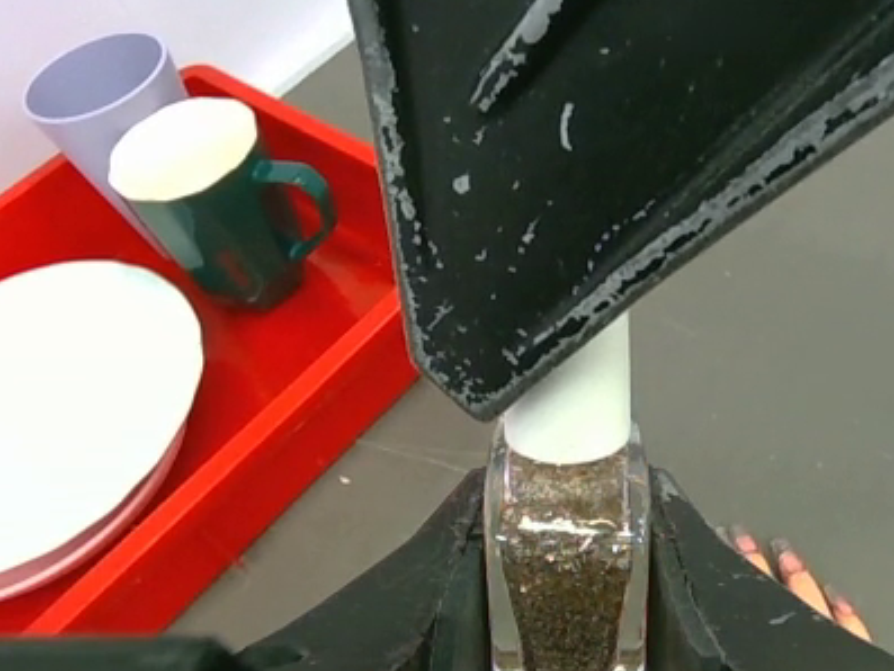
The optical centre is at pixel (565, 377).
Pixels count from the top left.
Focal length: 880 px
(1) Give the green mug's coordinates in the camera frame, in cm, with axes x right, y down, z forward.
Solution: [-20.1, -11.0, 46.9]
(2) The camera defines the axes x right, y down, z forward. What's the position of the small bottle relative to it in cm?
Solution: [0.0, 1.4, 11.2]
